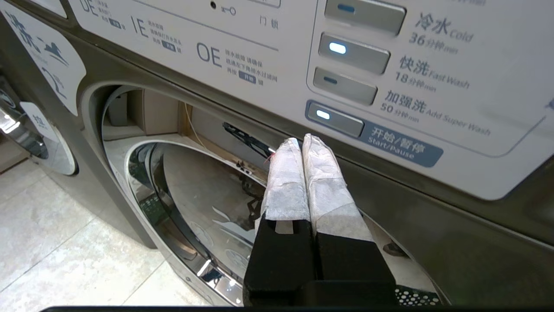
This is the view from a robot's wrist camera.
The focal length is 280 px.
Measured from the camera, point <223, 270> is 58 centimeters away.
Between point <388, 160> and point <53, 177>, the lens is nearest to point <388, 160>.
Of the pair point <482, 112> and point <74, 253>, the one farther out is point <74, 253>.
The distance separating point <223, 270> and point <388, 160> is roughly 52 centimeters.
